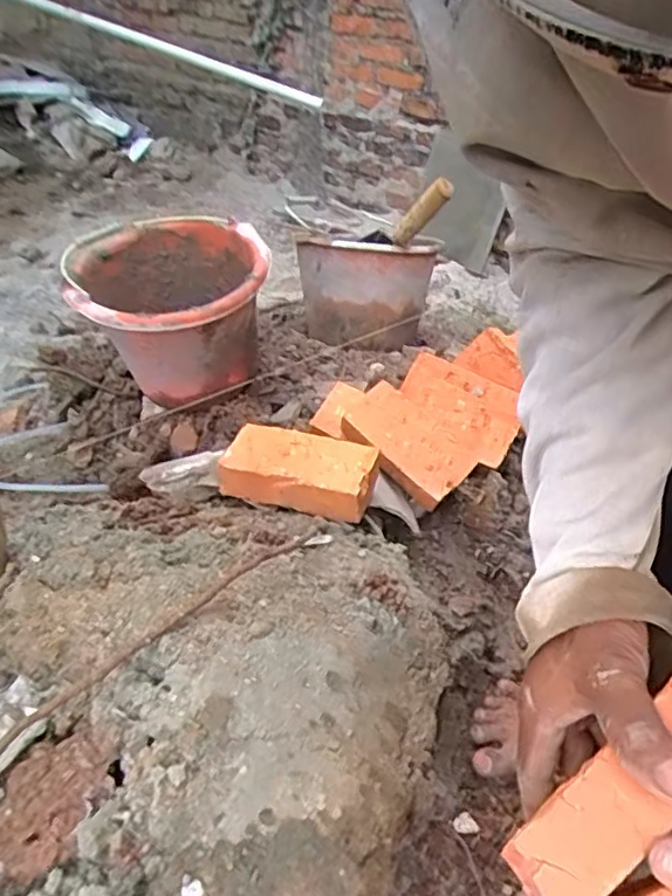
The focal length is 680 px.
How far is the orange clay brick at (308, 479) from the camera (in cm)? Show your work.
Opposite edges: (222, 456), (373, 489)
Real size ≈ 16.4 cm
Size in the image = √((373 - 222)² + (489 - 456)²) = 155 px
Depth = focal length × real size / size in the image = 680 × 16.4 / 155 = 71.9 cm
